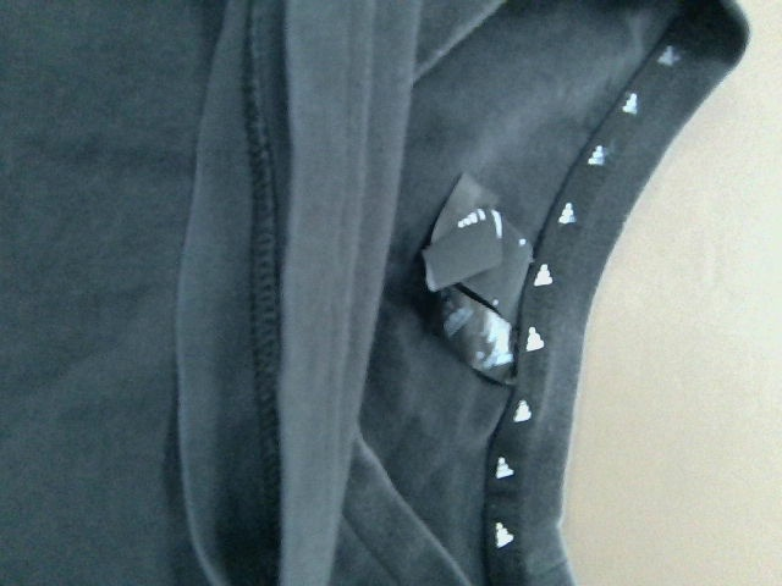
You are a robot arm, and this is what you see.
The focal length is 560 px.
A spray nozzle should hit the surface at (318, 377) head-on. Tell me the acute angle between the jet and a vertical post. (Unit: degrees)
13
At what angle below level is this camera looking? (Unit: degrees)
70
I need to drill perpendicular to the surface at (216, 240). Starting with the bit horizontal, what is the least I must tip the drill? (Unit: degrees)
72
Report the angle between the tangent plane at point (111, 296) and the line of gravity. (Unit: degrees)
90
